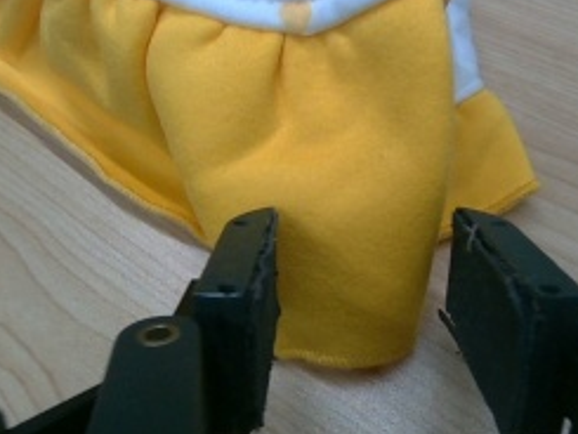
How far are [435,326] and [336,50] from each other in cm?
6.6

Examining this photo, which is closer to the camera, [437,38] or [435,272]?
[437,38]

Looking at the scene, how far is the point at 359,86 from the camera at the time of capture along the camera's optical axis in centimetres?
9.0

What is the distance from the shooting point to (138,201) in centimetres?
14.6

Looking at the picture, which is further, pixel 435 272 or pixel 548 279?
pixel 435 272

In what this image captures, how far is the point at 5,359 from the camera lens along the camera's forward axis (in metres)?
0.13

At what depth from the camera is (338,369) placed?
0.11 meters

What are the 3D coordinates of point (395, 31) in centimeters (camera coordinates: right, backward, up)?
(1.8, -8.6, 3.1)

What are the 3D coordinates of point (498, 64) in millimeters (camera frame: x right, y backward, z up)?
(67, -159, 48)

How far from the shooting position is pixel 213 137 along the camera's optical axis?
10.0 centimetres

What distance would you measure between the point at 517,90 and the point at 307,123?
91 mm

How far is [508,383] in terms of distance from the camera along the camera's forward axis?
74mm

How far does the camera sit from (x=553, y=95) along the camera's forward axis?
149mm

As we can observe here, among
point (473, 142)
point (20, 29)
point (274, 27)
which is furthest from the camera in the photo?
point (20, 29)

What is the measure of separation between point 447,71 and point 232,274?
0.05 meters

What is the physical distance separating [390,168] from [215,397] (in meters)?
0.05

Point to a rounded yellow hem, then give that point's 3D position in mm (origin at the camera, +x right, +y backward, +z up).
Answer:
(340,182), at (9, -90, 6)

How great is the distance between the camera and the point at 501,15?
0.562 ft
